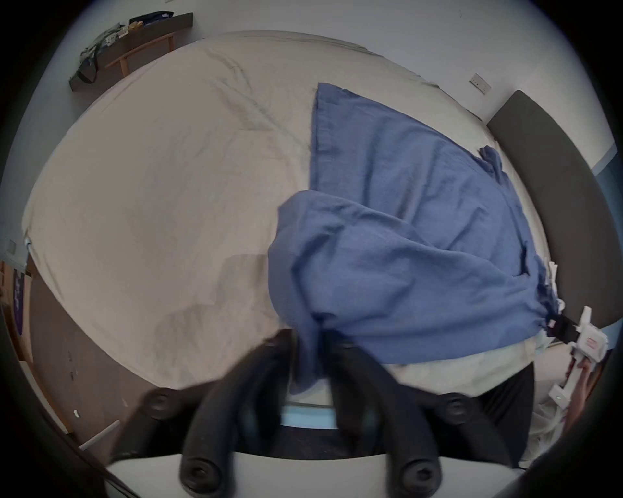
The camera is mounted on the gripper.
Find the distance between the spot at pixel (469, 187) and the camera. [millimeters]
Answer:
Approximately 228 millimetres.
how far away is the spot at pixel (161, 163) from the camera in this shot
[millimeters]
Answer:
Approximately 139 millimetres.
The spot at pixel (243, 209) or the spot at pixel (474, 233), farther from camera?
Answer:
The spot at pixel (474, 233).
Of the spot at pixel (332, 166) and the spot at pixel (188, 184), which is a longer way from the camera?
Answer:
The spot at pixel (332, 166).
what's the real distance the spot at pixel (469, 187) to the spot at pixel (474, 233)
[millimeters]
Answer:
Approximately 93 millimetres.
